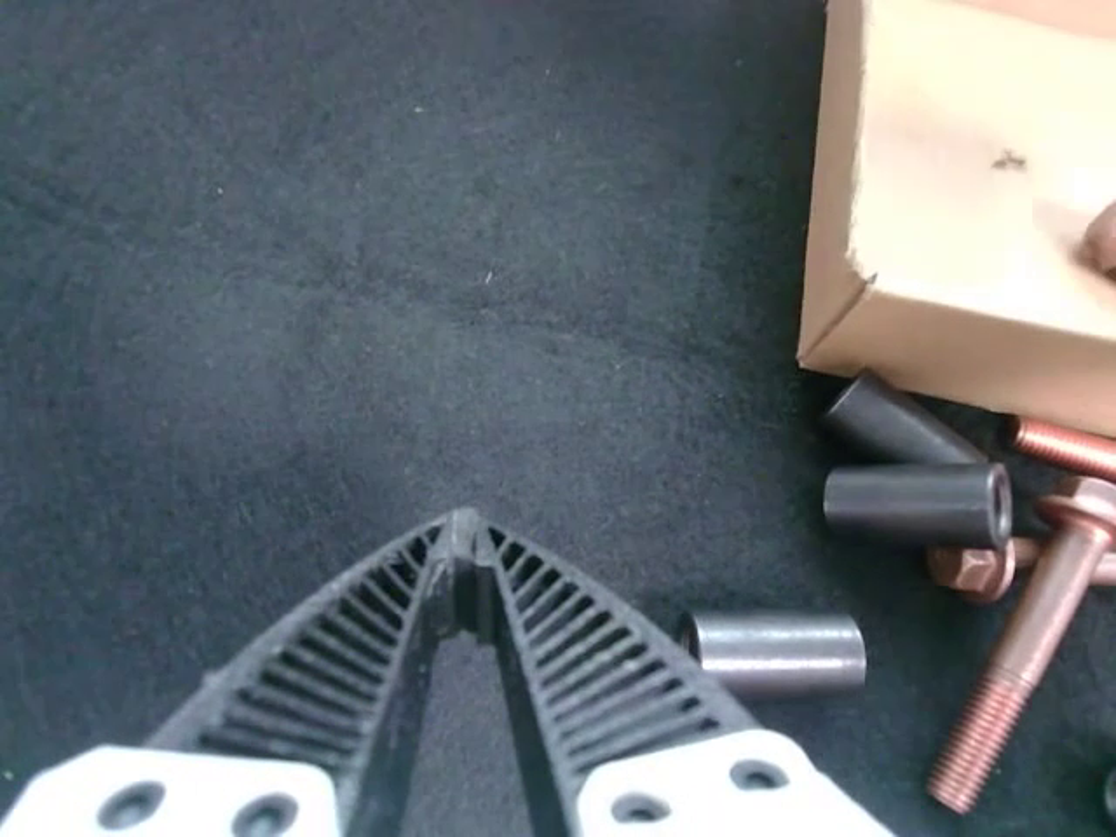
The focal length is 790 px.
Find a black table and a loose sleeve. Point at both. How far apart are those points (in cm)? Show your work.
Black table: at (351, 262), depth ≈ 22.9 cm
Loose sleeve: at (771, 651), depth ≈ 17.5 cm
Gap in the image plane ≈ 14.4 cm
Depth gap = 22.9 - 17.5 = 5.4 cm
Total distance = sqrt(gap in the image plane^2 + depth gap^2) = sqrt(14.4^2 + 5.4^2) = 15.4 cm
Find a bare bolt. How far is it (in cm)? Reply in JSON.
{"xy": [1020, 670], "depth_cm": 17.2}
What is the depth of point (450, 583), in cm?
11.7
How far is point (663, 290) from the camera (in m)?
0.228
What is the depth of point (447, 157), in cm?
24.7
